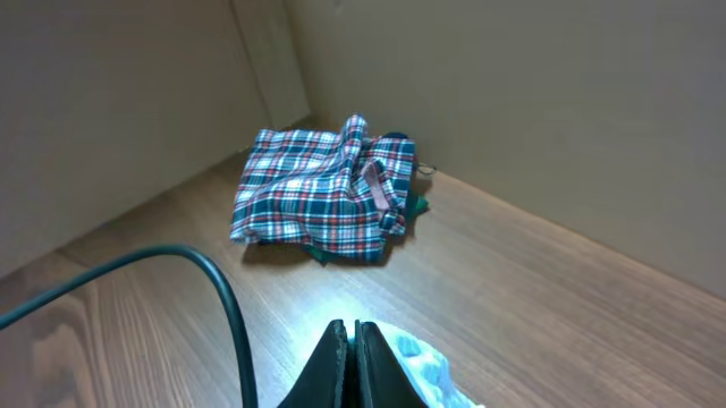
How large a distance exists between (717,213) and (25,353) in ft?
2.79

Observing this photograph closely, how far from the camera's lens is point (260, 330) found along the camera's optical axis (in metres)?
0.47

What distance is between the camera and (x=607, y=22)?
345 millimetres

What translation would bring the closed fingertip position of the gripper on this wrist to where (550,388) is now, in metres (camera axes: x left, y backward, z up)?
(-0.193, -0.272, -0.152)

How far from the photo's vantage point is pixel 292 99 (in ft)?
2.84

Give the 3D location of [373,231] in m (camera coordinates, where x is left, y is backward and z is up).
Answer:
(-0.020, -0.517, -0.041)

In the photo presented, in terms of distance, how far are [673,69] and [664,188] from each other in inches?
5.08

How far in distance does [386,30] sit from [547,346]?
0.49 metres

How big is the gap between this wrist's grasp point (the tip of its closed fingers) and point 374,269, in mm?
427

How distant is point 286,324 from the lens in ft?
1.55

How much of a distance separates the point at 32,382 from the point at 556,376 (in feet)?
2.06

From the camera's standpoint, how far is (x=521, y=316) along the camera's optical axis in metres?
0.43

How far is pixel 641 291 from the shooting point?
428 millimetres

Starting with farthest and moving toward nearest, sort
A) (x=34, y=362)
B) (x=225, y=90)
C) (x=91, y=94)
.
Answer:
(x=225, y=90) > (x=91, y=94) > (x=34, y=362)

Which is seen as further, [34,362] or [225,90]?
[225,90]

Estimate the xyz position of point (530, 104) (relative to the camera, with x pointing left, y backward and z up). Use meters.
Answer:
(-0.212, -0.456, 0.122)

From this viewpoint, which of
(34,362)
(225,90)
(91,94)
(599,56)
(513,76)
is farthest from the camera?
(225,90)

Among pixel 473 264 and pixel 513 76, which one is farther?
pixel 473 264

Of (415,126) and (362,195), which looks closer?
(362,195)

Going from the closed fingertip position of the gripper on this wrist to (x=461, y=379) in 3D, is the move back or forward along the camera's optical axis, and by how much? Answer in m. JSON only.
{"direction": "forward", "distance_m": 0.293}

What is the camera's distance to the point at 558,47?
0.39m

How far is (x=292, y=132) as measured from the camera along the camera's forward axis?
660 millimetres

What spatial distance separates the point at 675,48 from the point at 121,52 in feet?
2.49

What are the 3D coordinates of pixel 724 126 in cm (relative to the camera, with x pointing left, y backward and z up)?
(-32.2, -32.3, 6.8)

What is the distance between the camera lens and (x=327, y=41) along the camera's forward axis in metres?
0.71

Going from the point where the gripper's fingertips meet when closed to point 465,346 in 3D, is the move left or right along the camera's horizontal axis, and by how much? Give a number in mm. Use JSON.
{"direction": "right", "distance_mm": 120}

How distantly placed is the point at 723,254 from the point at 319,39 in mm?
687
